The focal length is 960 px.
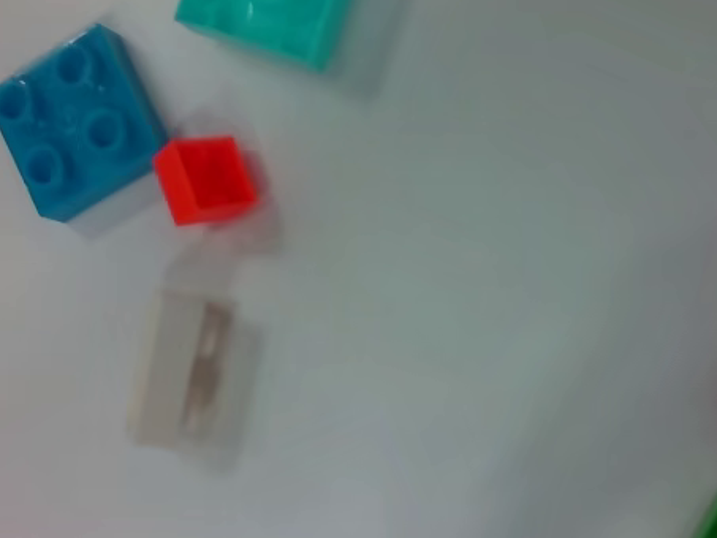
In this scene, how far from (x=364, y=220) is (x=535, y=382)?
0.159 ft

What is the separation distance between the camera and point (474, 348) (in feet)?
0.636

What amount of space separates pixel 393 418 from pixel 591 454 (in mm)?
40

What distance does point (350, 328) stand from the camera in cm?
20.1

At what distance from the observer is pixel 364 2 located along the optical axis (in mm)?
204

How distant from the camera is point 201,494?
8.14 inches

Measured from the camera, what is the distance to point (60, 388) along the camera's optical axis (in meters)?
0.217

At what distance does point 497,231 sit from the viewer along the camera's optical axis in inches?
7.64

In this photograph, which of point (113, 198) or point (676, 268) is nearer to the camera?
point (676, 268)

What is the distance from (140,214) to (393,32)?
6.8 cm

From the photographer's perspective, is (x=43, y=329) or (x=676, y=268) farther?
(x=43, y=329)

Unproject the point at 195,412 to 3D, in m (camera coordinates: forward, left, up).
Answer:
(0.207, 0.035, -0.031)

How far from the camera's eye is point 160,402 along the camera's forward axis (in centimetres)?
19.9

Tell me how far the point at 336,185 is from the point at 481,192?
0.031 meters

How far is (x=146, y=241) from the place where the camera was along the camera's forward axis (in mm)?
213

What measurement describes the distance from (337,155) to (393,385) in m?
0.050

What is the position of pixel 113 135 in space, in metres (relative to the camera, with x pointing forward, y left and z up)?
(0.208, 0.052, 0.029)

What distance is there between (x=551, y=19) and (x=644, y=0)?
1.8cm

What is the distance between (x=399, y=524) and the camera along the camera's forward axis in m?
0.196

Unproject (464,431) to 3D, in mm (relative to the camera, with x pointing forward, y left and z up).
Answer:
(193, -22, -33)
